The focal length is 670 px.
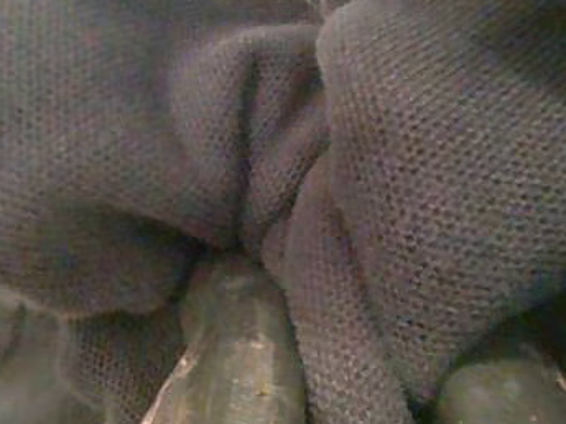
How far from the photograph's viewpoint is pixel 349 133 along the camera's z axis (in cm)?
6.3

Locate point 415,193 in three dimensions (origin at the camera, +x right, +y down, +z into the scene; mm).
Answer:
(12, -2, 61)

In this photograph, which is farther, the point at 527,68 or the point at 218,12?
the point at 218,12

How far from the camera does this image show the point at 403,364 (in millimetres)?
63

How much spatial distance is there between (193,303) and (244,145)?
1.9 cm

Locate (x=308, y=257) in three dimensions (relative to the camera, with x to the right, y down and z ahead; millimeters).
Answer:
(3, 5, 69)

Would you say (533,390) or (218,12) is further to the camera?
(218,12)

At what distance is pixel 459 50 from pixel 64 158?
0.128 ft

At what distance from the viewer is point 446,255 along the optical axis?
0.060 m

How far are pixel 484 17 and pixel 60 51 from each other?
4.1 cm

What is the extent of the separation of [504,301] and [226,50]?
0.135 ft

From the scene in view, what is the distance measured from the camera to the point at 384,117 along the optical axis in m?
0.060

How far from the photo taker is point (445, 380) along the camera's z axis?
0.207 feet

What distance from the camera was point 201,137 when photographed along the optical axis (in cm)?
7.5

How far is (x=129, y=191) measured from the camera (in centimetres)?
6.9

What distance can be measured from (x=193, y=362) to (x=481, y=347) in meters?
0.028

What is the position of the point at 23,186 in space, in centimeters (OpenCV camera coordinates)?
(-2.5, -0.3, 6.6)

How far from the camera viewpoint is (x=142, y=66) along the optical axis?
7.4cm

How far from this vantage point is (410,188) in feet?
0.200

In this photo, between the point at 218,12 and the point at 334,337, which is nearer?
the point at 334,337
